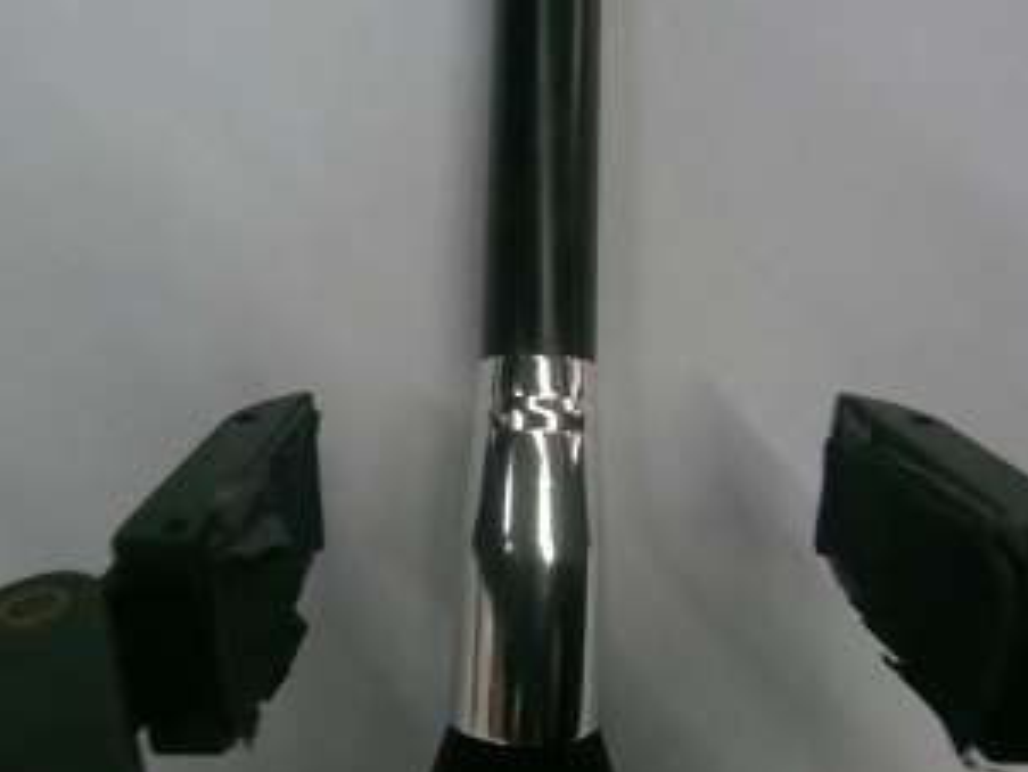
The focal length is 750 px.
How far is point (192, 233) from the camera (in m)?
0.118
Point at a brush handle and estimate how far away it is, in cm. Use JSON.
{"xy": [541, 319], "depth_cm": 10.2}
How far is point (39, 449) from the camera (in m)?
0.117
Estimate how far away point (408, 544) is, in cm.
11.6
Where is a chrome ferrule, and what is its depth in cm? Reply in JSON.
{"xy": [531, 555], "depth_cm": 9.6}
